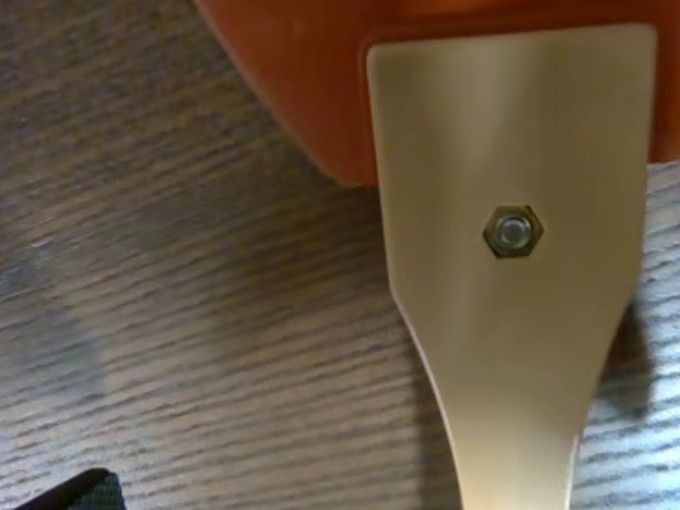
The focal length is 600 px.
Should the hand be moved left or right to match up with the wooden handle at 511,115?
Right!
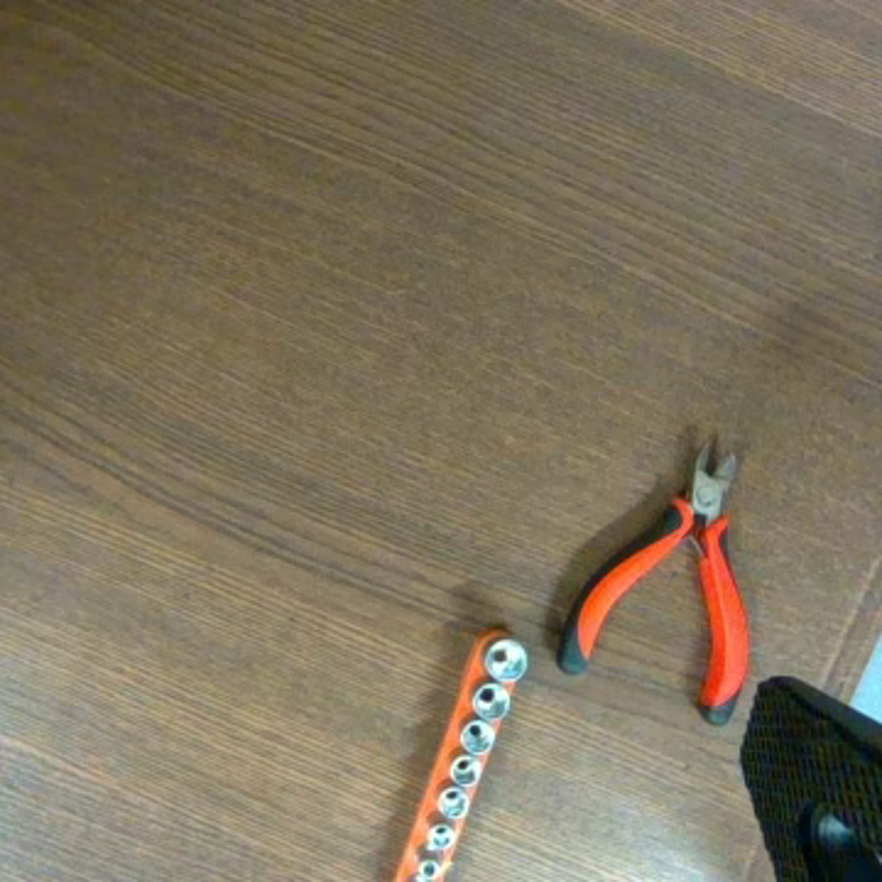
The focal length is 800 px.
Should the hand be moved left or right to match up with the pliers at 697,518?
Right!
